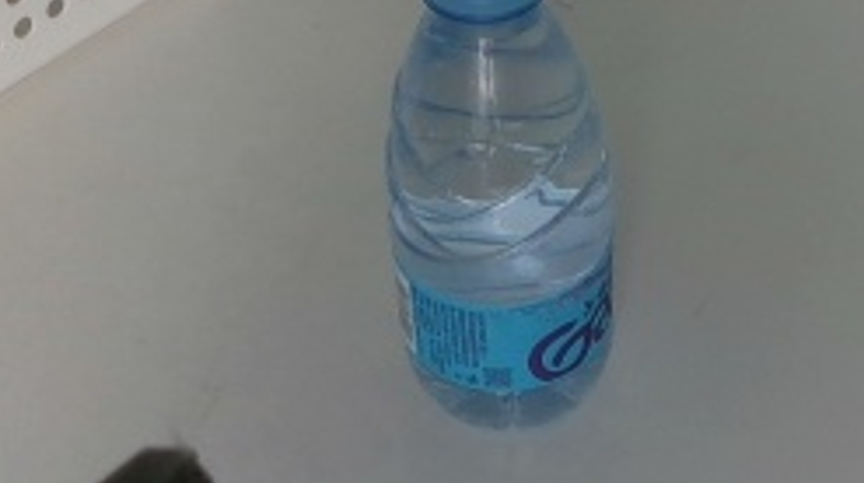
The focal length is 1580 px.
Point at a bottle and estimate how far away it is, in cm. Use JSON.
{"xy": [505, 187], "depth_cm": 42.7}
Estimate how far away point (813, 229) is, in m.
0.570
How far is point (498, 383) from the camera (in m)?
0.472
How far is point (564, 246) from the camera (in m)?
0.447
